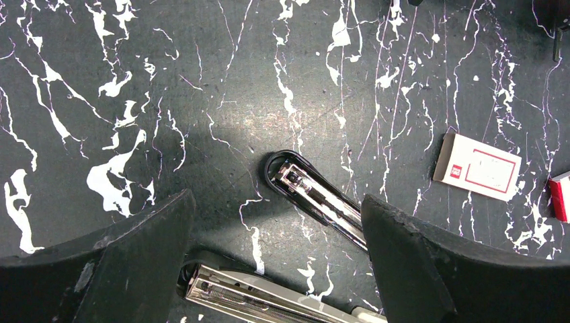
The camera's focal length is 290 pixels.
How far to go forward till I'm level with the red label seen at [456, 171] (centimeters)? 5.8
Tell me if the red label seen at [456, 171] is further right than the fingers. yes
